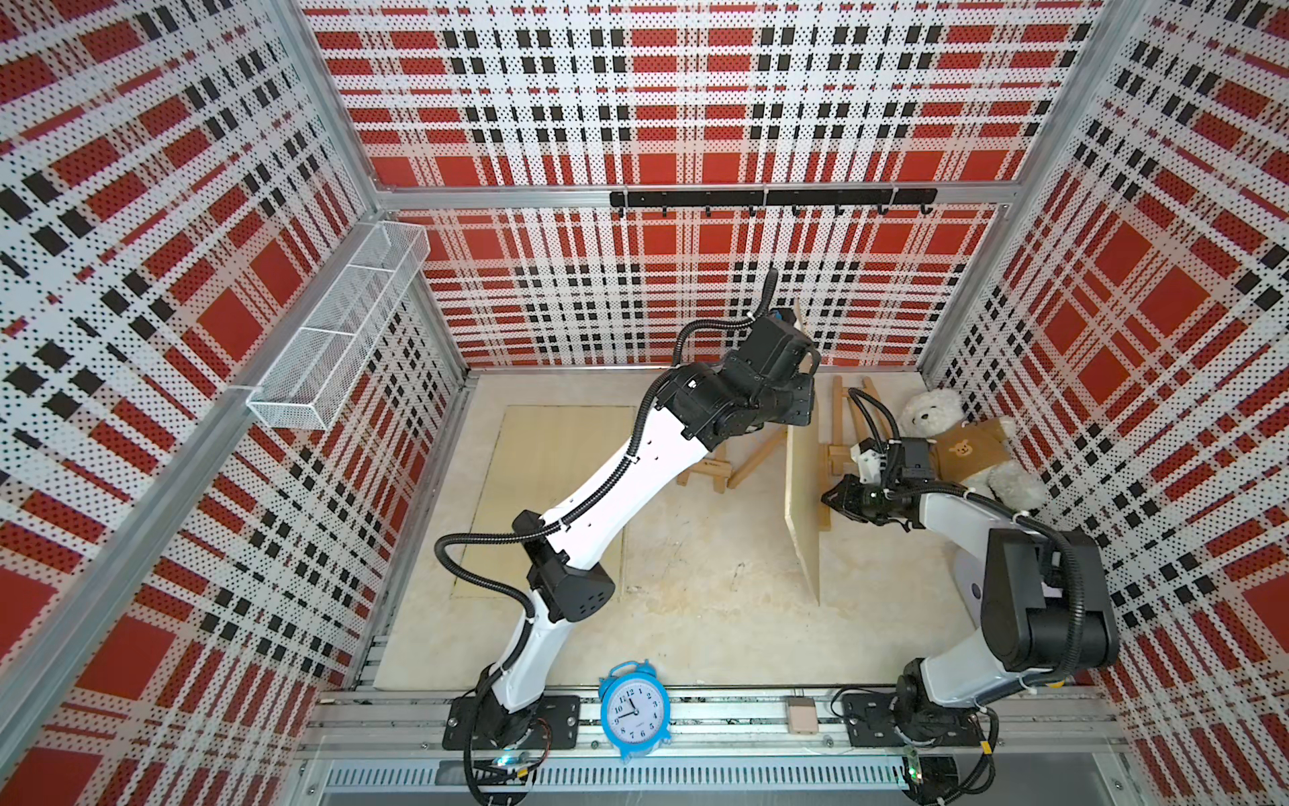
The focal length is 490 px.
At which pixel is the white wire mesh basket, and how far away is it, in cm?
(307, 387), 69.2 cm
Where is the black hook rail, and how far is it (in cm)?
(705, 198), 89.6 cm
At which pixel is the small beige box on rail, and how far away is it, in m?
(801, 715), 0.740 m
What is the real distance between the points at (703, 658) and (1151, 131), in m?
1.020
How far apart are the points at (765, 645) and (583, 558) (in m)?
0.489
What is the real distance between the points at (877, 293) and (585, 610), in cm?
95.8
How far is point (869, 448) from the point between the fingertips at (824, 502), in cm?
13.9
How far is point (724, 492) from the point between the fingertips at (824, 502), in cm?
19.8
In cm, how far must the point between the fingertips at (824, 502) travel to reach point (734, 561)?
20.7
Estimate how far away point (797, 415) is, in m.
0.624
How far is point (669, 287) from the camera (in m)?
1.109
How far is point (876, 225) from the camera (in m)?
0.987
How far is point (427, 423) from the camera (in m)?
1.136
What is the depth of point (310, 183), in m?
0.774
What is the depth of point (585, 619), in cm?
54.6
